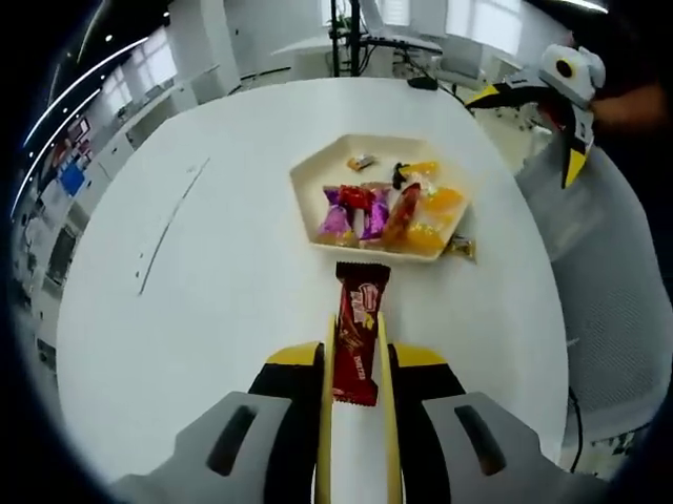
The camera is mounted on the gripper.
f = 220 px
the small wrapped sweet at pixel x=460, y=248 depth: 225 mm.
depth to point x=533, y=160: 264 mm.
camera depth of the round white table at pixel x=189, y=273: 227 mm.
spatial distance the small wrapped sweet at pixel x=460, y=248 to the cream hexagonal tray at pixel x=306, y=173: 208 mm.
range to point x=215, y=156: 359 mm.
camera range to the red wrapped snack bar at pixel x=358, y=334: 134 mm.
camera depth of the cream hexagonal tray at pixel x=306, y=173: 273 mm.
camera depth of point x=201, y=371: 168 mm.
